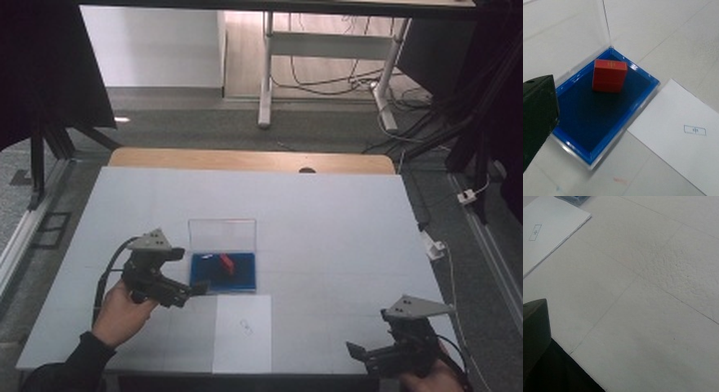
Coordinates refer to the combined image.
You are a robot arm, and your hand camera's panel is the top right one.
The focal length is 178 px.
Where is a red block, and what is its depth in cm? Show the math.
Location: (609, 75)
Edge pixels: (593, 74), (625, 78)
Apparent span = sqrt((625 - 593)^2 + (78 - 74)^2) = 32 px
Actual span: about 3.2 cm
Depth = focal length * actual span / apparent span = 178 * 3.2 / 32 = 17.8 cm
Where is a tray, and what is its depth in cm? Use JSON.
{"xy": [584, 149], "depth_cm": 16.7}
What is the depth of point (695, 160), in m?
0.203
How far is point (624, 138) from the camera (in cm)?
19.8
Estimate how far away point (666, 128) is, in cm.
21.6
